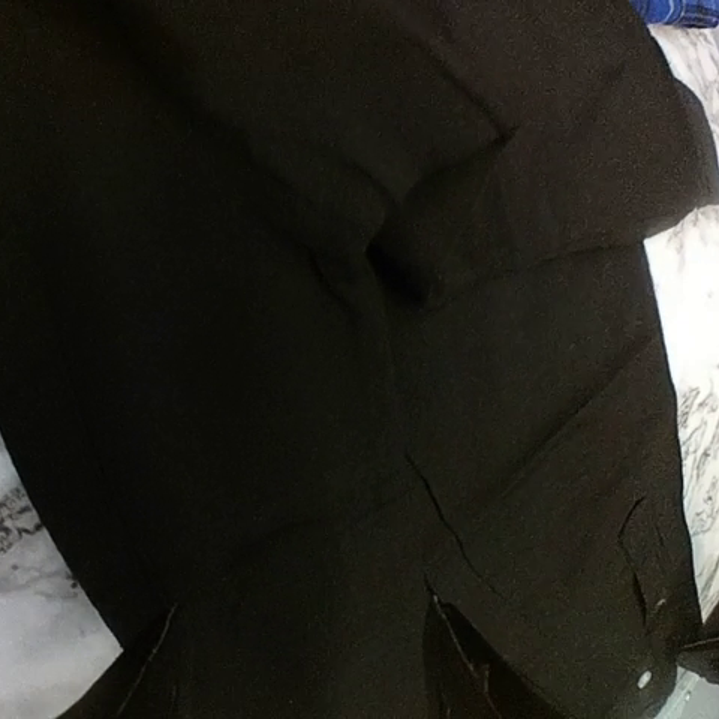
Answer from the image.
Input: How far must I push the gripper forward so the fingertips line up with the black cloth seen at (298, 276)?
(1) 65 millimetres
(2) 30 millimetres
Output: 1
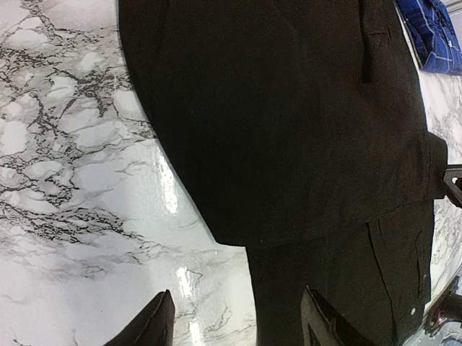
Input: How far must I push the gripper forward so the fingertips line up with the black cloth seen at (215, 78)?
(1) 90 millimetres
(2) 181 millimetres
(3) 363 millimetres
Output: 1
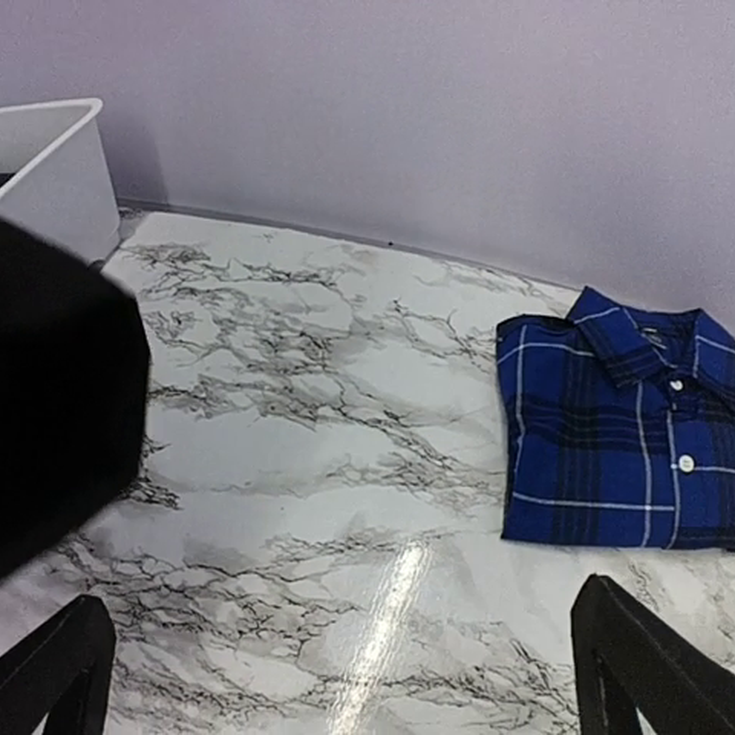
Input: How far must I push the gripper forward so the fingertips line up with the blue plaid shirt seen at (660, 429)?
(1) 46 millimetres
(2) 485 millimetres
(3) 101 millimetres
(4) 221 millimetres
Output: 4
